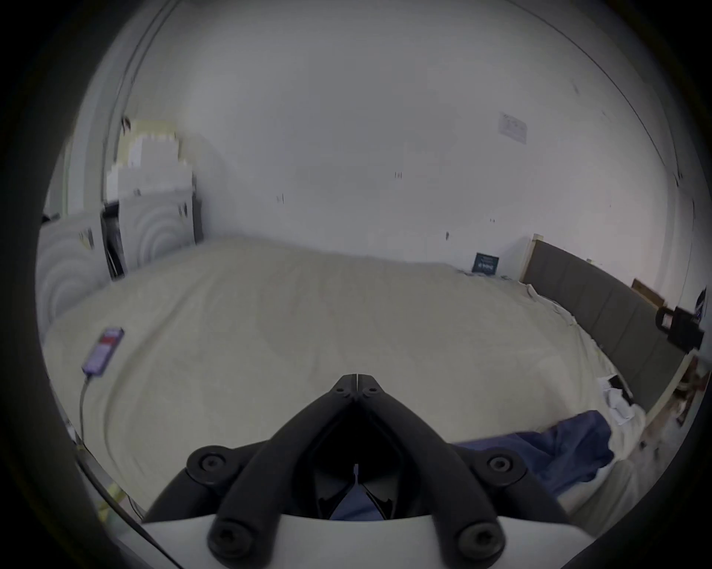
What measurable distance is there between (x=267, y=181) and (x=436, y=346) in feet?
3.910

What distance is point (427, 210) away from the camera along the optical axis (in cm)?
107.7

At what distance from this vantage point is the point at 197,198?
110.0 cm

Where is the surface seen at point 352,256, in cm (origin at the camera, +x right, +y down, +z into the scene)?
(-2.0, -14.5, 106.4)

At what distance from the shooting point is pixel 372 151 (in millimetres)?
967

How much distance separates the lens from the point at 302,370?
1.215 feet

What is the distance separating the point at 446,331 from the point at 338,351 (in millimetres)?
313

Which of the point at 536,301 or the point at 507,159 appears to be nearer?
the point at 536,301

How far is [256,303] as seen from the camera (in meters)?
0.537

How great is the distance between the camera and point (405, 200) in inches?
41.89

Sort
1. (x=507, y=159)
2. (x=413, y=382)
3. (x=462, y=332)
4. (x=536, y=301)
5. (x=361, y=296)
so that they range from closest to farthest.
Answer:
(x=413, y=382)
(x=462, y=332)
(x=361, y=296)
(x=536, y=301)
(x=507, y=159)

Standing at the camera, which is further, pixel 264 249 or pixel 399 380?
pixel 264 249

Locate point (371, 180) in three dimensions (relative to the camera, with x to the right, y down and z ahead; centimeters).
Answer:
(7.8, -56.0, 103.3)

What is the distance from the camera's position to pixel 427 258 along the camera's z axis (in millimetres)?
1187

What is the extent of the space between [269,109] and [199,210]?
2.689 feet

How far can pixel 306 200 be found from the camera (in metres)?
1.097

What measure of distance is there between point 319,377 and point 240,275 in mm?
511

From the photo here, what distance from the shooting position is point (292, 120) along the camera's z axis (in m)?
0.907

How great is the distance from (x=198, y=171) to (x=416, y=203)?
4.731 ft

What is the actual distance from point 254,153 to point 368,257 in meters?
0.925

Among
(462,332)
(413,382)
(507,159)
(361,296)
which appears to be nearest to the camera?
(413,382)

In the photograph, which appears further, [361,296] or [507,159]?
[507,159]

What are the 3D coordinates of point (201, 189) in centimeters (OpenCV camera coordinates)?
(-105.8, -65.3, 107.7)
